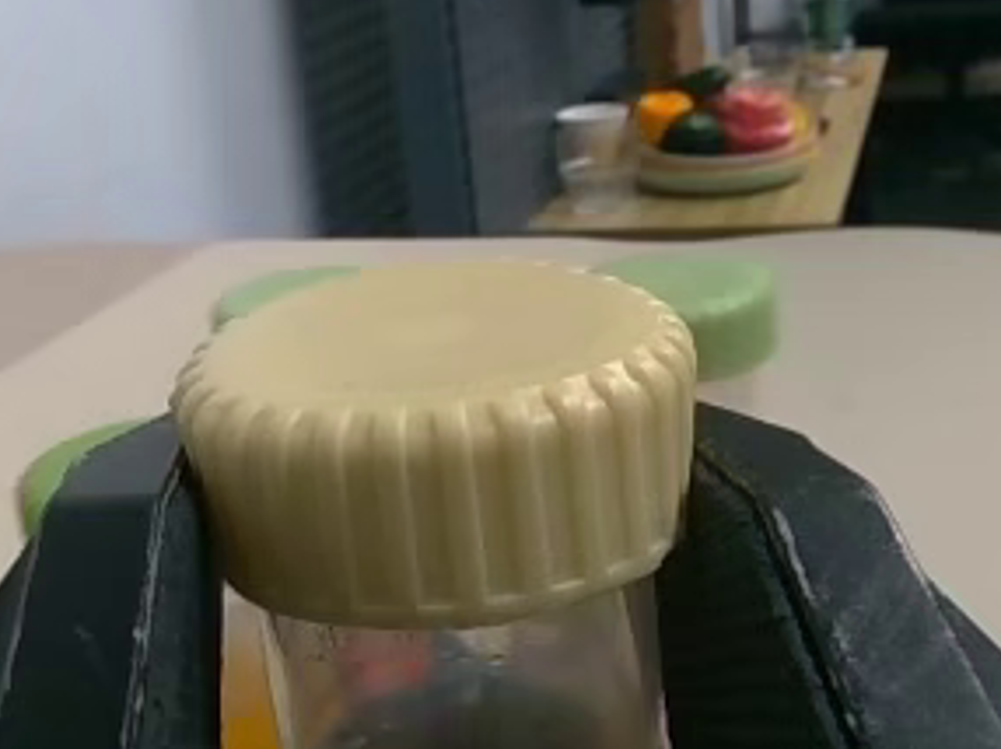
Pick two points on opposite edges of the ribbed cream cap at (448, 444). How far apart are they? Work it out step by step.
Actual span ≈ 3.0 cm
Endpoints: (187, 444), (691, 444)
Span in the image = 691 - 187 = 504 px
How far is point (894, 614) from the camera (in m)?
0.068
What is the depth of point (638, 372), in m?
0.078
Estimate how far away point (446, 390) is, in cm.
7.6
